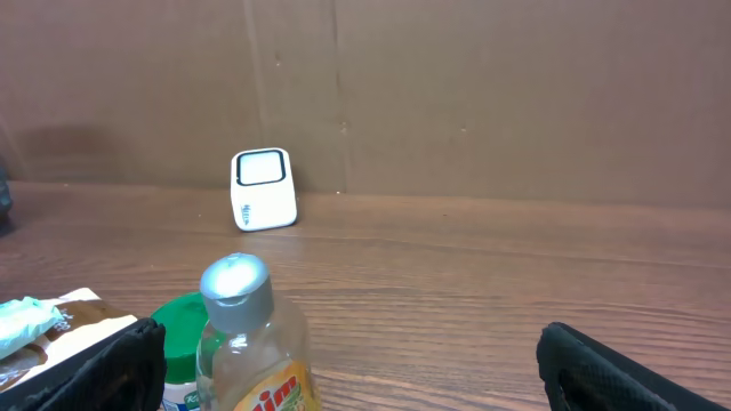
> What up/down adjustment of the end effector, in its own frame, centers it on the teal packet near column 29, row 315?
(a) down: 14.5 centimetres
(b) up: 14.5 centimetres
a
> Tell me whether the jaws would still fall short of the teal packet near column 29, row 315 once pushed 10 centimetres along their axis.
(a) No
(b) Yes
b
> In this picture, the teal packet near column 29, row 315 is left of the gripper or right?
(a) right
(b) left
b
